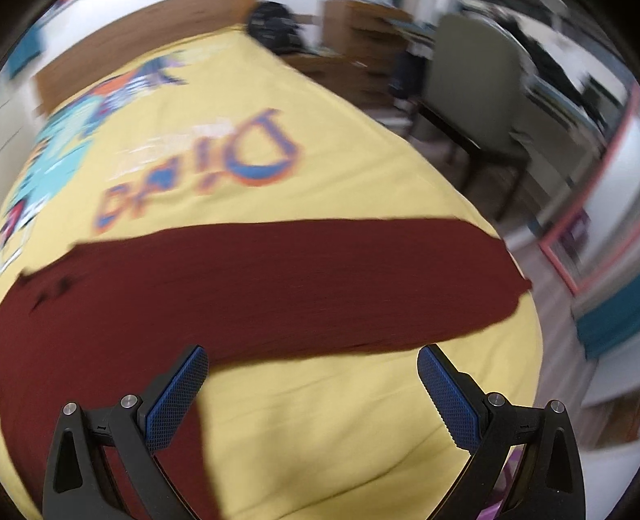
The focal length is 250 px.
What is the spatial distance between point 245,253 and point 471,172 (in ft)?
2.722

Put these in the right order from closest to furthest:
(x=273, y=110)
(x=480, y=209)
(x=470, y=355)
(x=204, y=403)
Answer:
(x=204, y=403) < (x=470, y=355) < (x=273, y=110) < (x=480, y=209)

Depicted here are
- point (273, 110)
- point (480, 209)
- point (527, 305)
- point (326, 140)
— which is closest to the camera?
point (527, 305)

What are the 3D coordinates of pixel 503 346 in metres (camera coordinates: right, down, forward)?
(0.209, 0.094, 0.215)

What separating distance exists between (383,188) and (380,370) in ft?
0.764

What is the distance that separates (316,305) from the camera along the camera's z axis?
22.8cm

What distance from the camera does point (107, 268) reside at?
0.224m

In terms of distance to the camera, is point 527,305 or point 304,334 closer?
point 304,334

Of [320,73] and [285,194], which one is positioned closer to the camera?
[285,194]

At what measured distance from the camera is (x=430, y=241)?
28.1cm

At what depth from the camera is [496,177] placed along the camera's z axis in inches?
51.20

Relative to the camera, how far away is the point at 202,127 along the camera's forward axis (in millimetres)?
419

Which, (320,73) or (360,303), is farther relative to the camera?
(320,73)

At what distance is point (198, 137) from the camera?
39.4 cm

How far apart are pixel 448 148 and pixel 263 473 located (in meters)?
1.775

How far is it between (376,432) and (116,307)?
0.289 metres

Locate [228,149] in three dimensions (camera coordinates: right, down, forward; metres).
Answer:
(-0.148, -0.184, 0.364)

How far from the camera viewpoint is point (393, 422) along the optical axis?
6.99 inches

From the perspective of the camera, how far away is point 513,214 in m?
1.113

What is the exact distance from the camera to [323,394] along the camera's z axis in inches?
7.54

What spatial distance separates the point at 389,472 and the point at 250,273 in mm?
230

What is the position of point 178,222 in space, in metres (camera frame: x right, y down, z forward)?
(-0.176, -0.049, 0.275)

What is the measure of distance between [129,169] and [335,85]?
1448mm
